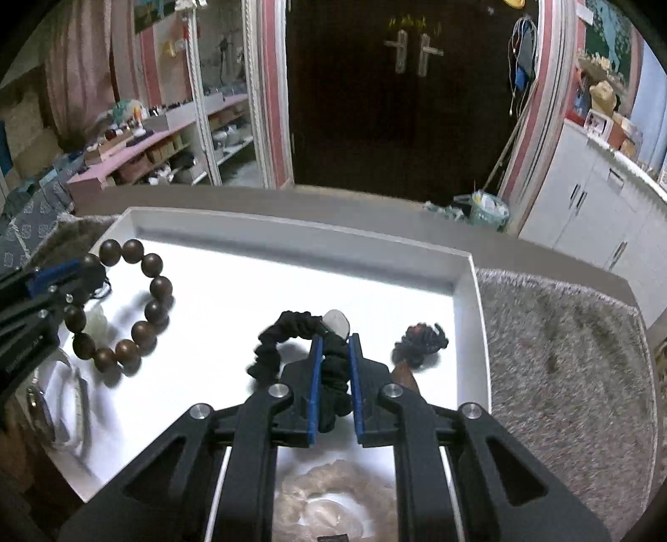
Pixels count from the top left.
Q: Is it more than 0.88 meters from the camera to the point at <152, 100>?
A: Yep
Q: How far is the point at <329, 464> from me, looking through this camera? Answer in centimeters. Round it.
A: About 11 centimeters
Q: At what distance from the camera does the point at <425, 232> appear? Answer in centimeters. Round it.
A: About 25 centimeters
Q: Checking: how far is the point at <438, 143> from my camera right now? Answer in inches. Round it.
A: About 53 inches
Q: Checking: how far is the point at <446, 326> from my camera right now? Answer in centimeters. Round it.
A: About 17 centimeters
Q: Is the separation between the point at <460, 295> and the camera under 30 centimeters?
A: Yep
